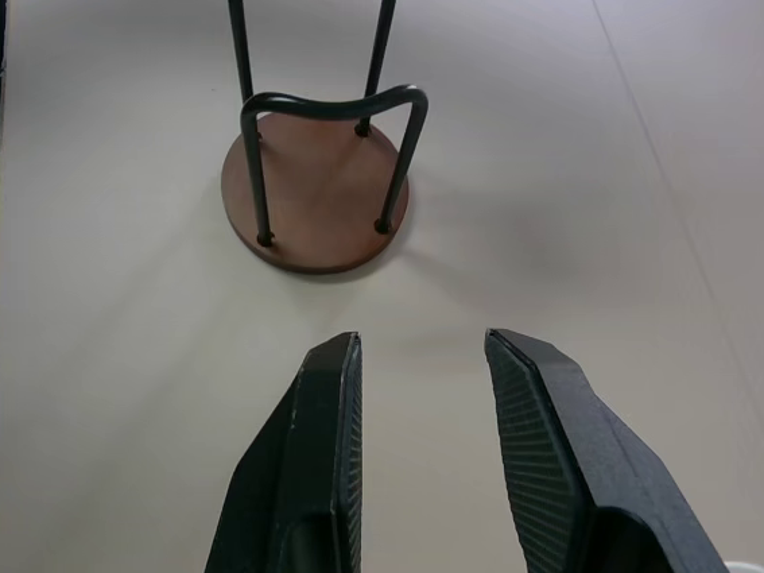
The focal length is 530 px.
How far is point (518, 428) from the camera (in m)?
0.081
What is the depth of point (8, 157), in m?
0.296
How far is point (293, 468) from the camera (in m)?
0.065
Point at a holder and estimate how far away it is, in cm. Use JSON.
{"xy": [309, 169], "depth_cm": 30.4}
